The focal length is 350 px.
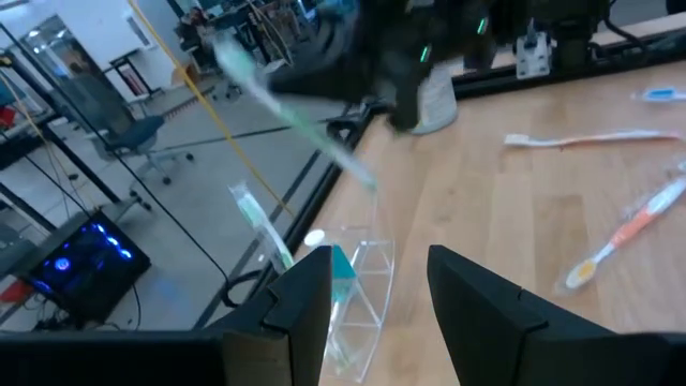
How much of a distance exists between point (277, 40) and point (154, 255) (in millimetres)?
3297

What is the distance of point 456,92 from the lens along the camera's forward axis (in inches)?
25.56

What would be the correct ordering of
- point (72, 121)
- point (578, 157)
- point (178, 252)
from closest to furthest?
point (578, 157) < point (178, 252) < point (72, 121)

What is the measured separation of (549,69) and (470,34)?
373 millimetres

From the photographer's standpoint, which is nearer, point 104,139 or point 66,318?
point 66,318

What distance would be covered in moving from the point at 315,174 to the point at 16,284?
180.1 cm

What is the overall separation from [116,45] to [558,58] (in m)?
5.966

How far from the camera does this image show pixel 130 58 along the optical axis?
5.029 metres

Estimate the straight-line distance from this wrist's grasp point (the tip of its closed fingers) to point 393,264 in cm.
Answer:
30.8

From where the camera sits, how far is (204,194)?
9.024 feet

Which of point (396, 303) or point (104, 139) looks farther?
point (104, 139)

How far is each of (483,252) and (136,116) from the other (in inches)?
151.17

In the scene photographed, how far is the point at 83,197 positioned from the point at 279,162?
1758 millimetres

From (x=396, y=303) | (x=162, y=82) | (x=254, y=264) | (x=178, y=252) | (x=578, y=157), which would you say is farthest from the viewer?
(x=162, y=82)

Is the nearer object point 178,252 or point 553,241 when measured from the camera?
point 553,241

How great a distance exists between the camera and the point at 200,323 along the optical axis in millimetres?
1645

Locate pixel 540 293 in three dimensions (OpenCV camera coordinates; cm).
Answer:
(17.9, 8.9, 31.7)

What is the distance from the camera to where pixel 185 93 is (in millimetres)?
5249

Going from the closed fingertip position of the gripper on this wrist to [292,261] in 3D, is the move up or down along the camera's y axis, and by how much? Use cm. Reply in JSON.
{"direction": "down", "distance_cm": 4.4}

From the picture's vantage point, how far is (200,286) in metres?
1.863

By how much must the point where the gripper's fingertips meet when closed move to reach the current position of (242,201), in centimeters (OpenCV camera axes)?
(-10.6, -1.5, 21.3)

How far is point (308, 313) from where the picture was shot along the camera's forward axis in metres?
0.072

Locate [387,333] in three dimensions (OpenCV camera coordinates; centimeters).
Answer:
(4.1, 13.6, 34.3)

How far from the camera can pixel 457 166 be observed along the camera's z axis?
1.651 ft

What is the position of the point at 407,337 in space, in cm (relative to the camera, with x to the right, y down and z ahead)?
(6.0, 13.5, 33.3)

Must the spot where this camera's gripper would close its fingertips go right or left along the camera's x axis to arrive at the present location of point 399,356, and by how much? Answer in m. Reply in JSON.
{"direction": "right", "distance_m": 0.039}

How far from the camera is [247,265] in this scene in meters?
1.854
